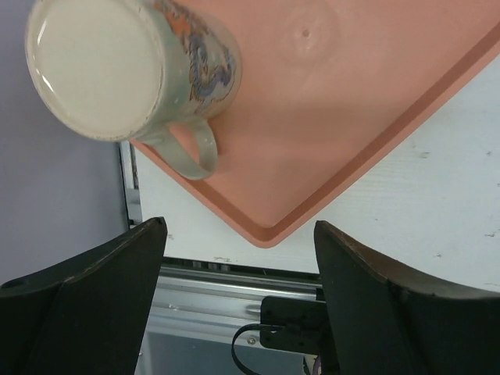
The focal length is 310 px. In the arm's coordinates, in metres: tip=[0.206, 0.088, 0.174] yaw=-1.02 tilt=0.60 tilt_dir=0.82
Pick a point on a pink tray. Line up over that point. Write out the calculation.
Pink tray: at (328, 102)
Spot straight below the gripper: (273, 161)
Offset right in the image ~ 0.046 m
Offset up in the image ~ 0.054 m
Image right, in the arm's axes = (cos(yaw), sin(yaw)) = (cos(-1.02), sin(-1.02)) = (0.523, -0.852)
Image up, in the arm's axes = (-sin(yaw), cos(yaw)) = (0.852, 0.523)
Move = offset right * image right + offset up * image up = 0.046 * (0.523, -0.852) + 0.054 * (0.852, 0.523) = (0.070, -0.011) m
Target = tip + move = (0.206, 0.088) + (0.070, -0.011) = (0.276, 0.077) m
Distance to move = sqrt(0.070**2 + (-0.011)**2) = 0.071 m
Lined up before the move (within 0.02 m)? 0.071 >= 0.02, so no
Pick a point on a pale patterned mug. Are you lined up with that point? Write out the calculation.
Pale patterned mug: at (133, 70)
Spot straight below the gripper: (273, 161)
Offset right in the image ~ -0.050 m
Offset up in the image ~ 0.071 m
Image right, in the arm's axes = (cos(yaw), sin(yaw)) = (cos(-1.02), sin(-1.02)) = (0.523, -0.852)
Image up, in the arm's axes = (-sin(yaw), cos(yaw)) = (0.852, 0.523)
Move = offset right * image right + offset up * image up = -0.050 * (0.523, -0.852) + 0.071 * (0.852, 0.523) = (0.034, 0.080) m
Target = tip + move = (0.206, 0.088) + (0.034, 0.080) = (0.240, 0.168) m
Distance to move = sqrt(0.034**2 + 0.080**2) = 0.087 m
Lined up (within 0.02 m)? 0.087 >= 0.02, so no
